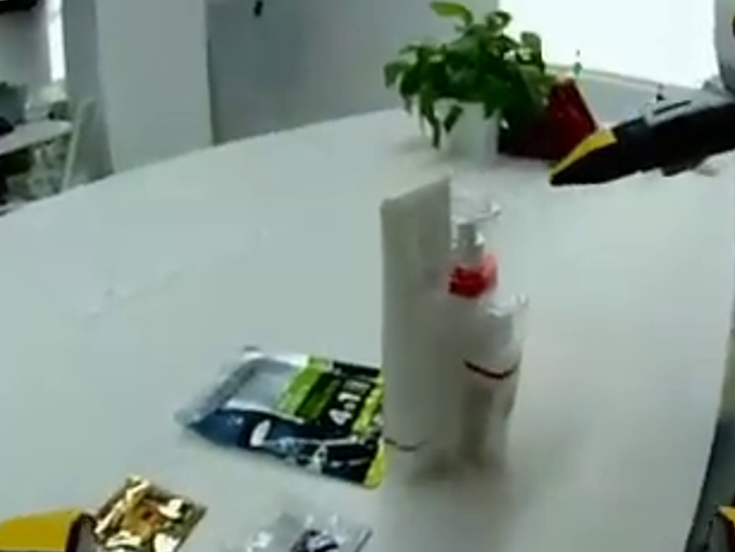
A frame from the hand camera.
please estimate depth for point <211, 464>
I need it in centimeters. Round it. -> Close to 32 cm.
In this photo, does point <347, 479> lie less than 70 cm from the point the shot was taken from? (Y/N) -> Y.
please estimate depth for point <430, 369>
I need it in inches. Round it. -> Estimated at 11 in.
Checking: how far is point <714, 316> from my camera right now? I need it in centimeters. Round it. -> Somewhere near 47 cm.
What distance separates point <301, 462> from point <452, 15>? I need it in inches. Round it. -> Estimated: 41 in.
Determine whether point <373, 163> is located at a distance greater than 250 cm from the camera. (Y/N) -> N.
